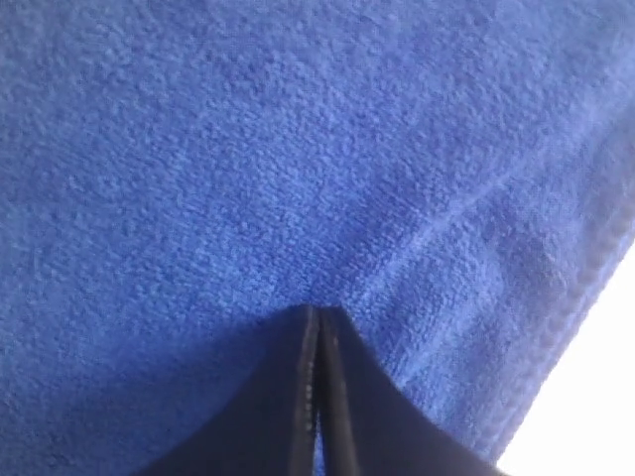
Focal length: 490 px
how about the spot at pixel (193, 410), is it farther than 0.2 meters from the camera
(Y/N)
N
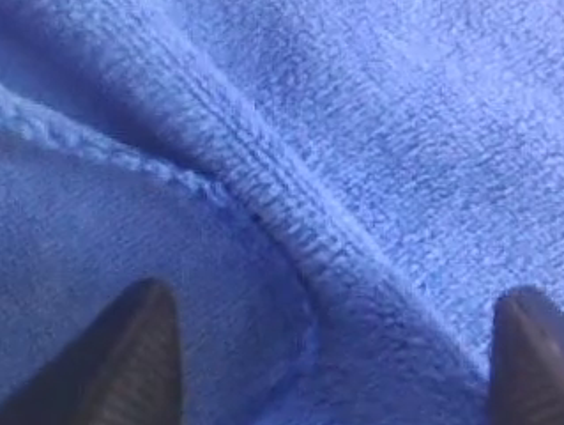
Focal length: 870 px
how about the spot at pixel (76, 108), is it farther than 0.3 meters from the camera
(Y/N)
N
